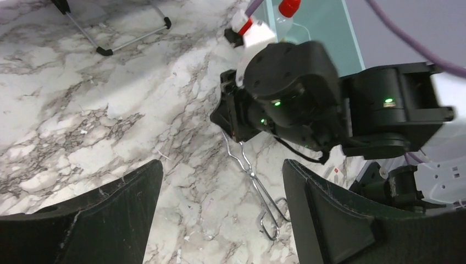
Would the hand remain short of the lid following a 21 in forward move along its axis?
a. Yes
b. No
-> b
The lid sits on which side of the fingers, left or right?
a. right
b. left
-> a
